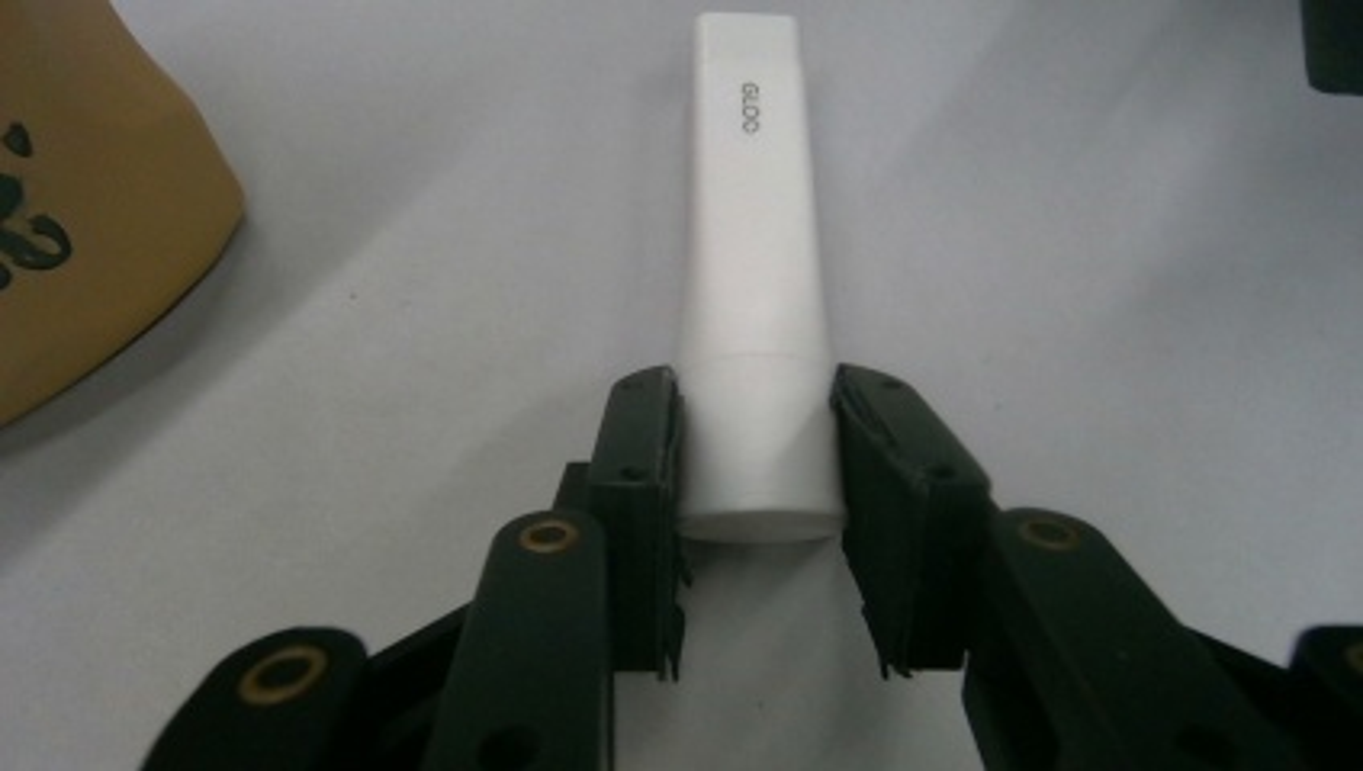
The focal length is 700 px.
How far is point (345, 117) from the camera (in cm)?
13.5
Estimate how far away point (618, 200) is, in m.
0.130
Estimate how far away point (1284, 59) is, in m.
0.145
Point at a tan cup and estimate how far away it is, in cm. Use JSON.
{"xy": [81, 207], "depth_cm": 9.3}
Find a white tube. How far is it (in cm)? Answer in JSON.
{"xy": [750, 290], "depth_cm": 8.9}
